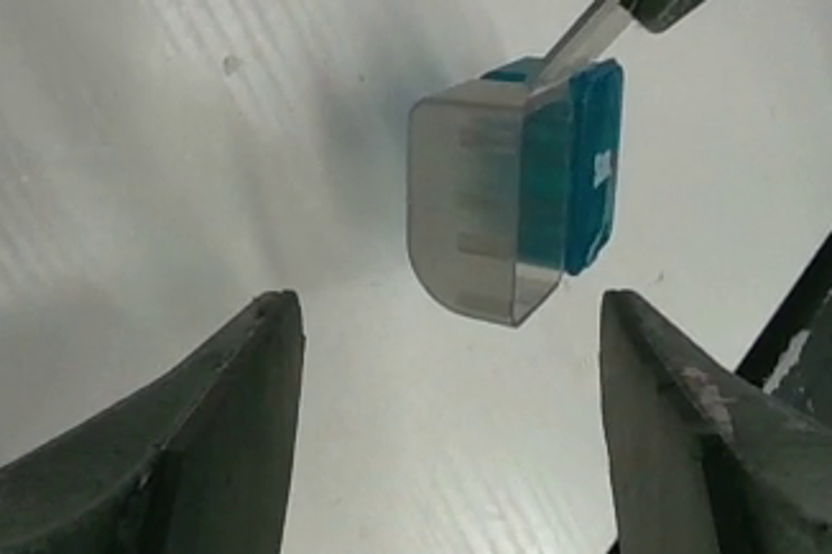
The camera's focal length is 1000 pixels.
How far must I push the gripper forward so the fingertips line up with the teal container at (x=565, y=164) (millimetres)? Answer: roughly 29 millimetres
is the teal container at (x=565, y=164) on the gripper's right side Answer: yes
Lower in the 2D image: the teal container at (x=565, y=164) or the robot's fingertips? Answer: the robot's fingertips
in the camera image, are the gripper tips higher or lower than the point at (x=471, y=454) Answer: higher
